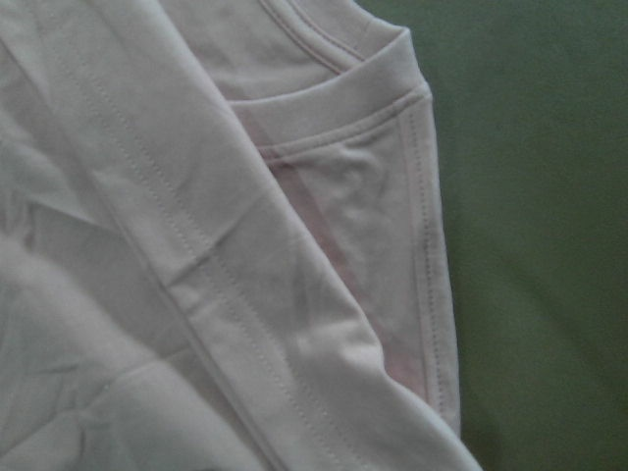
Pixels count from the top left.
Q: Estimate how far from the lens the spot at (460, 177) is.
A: 15.4 cm
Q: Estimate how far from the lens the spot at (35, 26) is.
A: 15.7 cm
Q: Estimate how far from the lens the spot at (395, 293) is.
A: 15.2 cm
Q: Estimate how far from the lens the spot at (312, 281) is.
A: 15.2 cm
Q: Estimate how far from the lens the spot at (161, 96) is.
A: 15.5 cm
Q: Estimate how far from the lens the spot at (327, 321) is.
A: 15.1 cm
